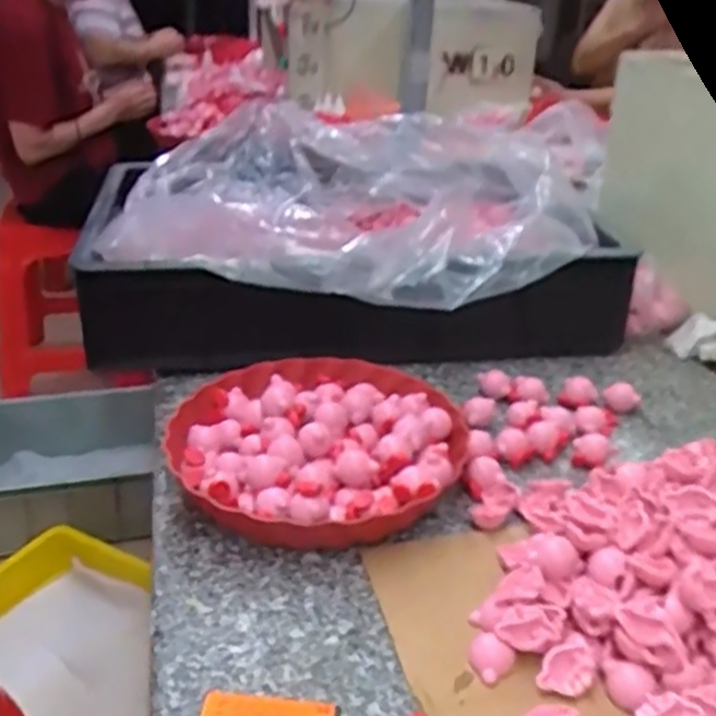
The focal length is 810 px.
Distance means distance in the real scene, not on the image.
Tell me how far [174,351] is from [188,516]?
0.756ft

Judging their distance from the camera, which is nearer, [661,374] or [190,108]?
[661,374]

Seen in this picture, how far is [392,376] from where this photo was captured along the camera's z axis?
755mm

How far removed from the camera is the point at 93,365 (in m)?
0.809

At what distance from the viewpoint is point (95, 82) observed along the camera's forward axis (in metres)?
1.558

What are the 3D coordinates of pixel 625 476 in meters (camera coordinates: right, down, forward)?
(0.191, 0.085, 0.578)

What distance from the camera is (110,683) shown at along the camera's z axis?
1471 mm

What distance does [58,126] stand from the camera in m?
1.687

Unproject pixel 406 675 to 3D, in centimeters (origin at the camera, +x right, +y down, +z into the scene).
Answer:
(3.0, 19.9, 50.7)

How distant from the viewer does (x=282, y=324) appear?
0.855 metres

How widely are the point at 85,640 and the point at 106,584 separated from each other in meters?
0.105

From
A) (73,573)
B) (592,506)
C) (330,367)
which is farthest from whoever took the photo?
(73,573)

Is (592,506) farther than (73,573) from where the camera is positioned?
No

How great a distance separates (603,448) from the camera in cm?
71.0

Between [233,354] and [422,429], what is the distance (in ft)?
0.916

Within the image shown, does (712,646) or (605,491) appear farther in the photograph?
(605,491)

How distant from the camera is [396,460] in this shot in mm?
628

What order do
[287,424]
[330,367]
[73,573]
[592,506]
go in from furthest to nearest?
[73,573], [330,367], [287,424], [592,506]

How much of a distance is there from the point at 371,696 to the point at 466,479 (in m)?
0.214

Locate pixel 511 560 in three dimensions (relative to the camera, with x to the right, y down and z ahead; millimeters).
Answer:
(107, 141, 565)

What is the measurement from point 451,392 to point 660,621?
37.3 centimetres

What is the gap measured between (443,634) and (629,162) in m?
0.858

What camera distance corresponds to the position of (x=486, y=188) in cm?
103.9
